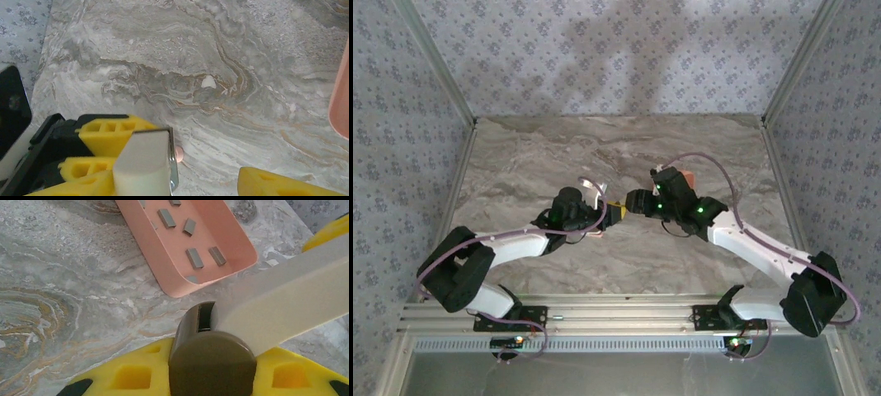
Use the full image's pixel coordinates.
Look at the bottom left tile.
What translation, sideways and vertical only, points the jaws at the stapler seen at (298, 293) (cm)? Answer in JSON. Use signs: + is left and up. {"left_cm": -2.4, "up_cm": 3.5}
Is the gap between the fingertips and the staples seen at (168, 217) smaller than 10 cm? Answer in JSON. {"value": false}
